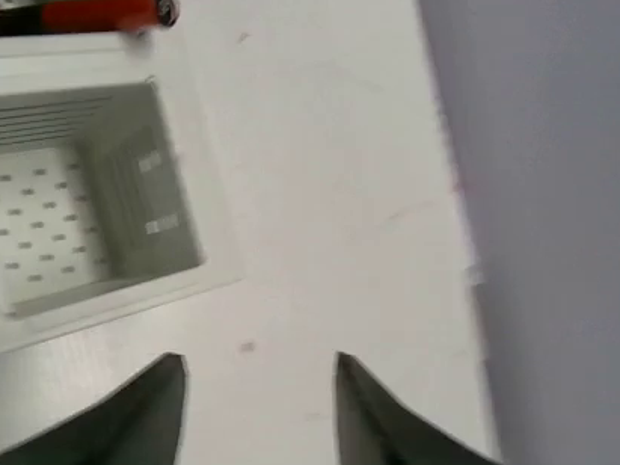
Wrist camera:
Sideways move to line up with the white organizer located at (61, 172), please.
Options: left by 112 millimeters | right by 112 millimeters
left by 112 millimeters

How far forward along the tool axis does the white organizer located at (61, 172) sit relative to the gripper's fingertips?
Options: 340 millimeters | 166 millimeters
166 millimeters

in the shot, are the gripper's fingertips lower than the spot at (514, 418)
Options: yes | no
no

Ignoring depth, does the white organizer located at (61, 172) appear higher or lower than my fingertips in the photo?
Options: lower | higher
higher

